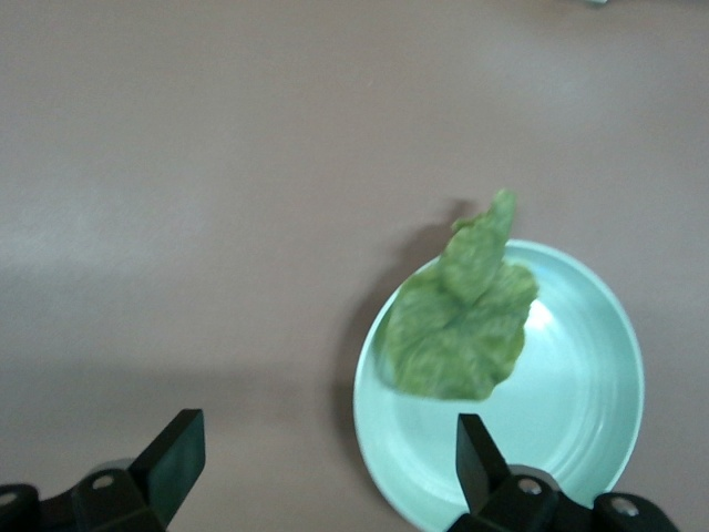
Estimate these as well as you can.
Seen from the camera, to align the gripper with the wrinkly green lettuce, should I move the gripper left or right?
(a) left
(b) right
b
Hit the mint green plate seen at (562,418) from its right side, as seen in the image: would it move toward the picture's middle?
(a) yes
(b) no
a
